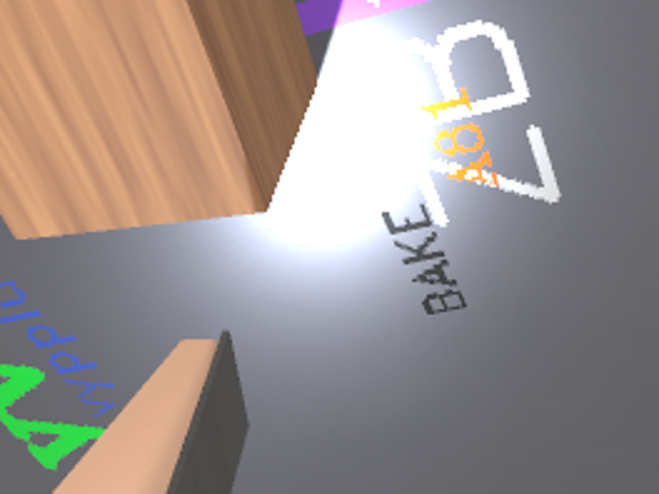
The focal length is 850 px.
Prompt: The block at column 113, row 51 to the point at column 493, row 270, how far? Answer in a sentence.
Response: The distance from the block at column 113, row 51 to the point at column 493, row 270 is 3.3 in.

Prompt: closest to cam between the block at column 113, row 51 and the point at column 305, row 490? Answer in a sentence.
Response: In the comparison between the block at column 113, row 51 and the point at column 305, row 490, the closer to the camera is the block at column 113, row 51.

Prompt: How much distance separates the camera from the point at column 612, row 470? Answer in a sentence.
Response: The depth of the point at column 612, row 470 is 7.5 in.

